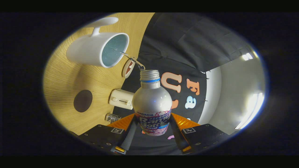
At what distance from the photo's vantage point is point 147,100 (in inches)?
3.90

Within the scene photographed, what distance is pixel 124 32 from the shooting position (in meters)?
0.20

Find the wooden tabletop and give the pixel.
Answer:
(63,79)

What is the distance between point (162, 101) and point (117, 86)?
19.65 inches

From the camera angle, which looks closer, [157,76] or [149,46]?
[157,76]

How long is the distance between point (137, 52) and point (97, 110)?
618 millimetres

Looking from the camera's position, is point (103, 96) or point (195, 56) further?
point (195, 56)

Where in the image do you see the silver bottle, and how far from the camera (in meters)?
(152, 102), 0.098 meters

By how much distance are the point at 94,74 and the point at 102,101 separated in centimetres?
20.8

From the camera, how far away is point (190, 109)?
834 millimetres

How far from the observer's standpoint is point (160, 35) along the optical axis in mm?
549

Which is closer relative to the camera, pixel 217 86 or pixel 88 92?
pixel 88 92

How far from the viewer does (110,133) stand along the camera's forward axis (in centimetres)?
6.4

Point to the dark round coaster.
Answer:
(83, 101)

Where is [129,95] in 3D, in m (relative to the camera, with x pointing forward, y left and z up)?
(0.463, 0.141, -0.064)

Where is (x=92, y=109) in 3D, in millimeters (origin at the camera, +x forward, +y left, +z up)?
(228, 243, -105)

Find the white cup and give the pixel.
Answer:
[93,49]

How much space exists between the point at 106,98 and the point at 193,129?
1.393 ft

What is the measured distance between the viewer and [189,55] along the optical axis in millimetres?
715

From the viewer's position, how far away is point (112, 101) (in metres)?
0.42

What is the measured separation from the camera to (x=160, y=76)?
821mm
